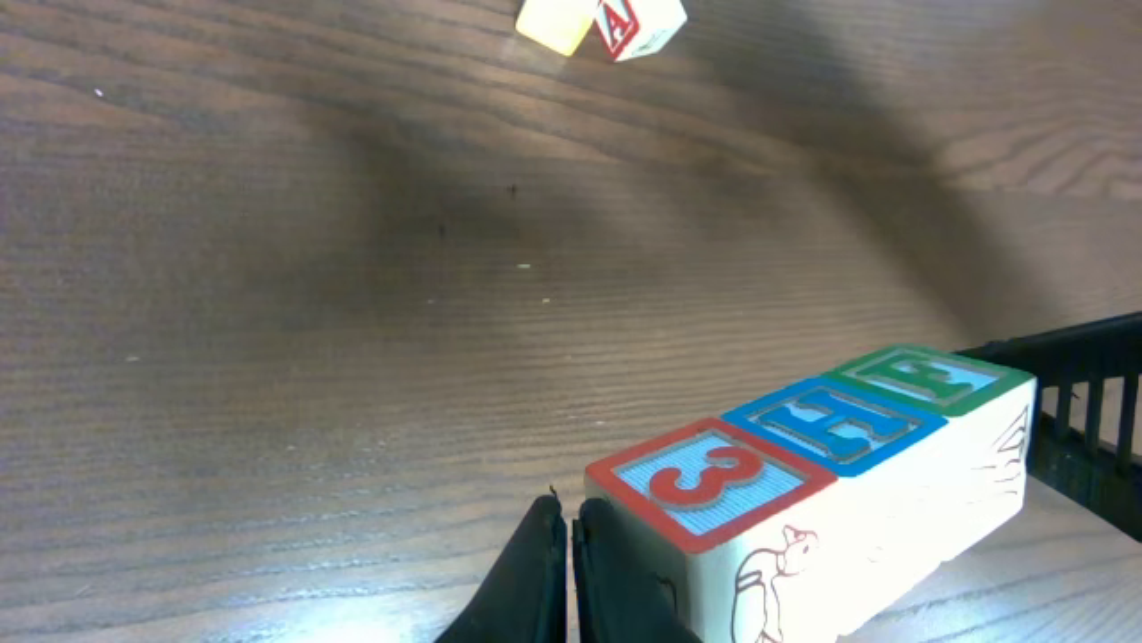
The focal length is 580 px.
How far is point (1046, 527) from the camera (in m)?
0.364
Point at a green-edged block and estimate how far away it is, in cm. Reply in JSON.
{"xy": [946, 383], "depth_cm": 11.6}
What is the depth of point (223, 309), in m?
0.205
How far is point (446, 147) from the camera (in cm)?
25.1
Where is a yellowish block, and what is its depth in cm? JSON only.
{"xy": [564, 25], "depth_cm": 26.8}
